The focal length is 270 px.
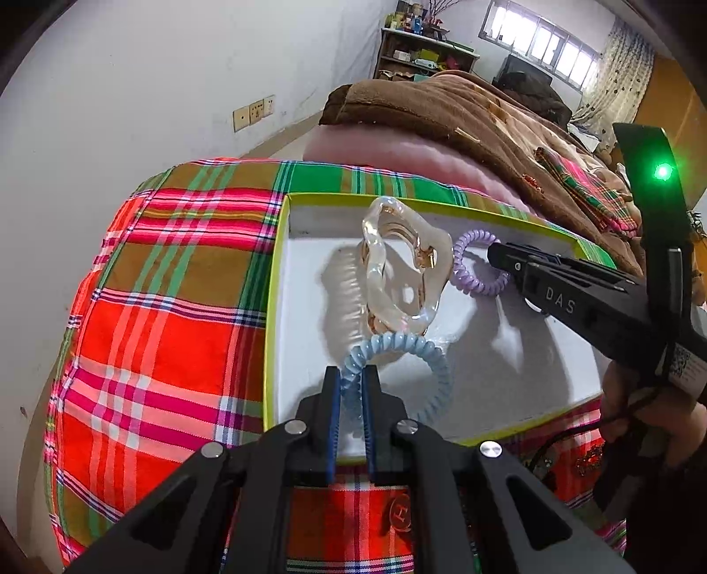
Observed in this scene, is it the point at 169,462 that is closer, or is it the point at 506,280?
the point at 169,462

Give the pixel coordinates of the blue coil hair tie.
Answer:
[416,350]

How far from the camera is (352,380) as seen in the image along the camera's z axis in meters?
0.120

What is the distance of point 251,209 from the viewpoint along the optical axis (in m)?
0.191

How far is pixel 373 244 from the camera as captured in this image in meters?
0.143

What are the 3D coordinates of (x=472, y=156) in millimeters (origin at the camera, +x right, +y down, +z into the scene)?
(177, -213, 320)

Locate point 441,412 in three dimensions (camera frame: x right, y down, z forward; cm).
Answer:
(4.8, 5.6, 12.9)

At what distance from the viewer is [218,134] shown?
29.46 inches

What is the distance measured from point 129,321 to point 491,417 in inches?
9.00

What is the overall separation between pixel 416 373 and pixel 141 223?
0.236 metres

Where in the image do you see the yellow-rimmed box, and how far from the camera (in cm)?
(278, 247), 13.9 cm

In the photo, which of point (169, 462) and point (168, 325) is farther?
point (168, 325)

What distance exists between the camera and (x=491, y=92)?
41.44 inches

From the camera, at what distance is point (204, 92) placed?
57.4cm

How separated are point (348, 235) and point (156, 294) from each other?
138 millimetres

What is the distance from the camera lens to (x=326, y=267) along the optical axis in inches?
6.83

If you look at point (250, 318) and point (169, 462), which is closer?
point (169, 462)

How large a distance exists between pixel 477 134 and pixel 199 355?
47.2 cm

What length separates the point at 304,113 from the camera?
1.143 m
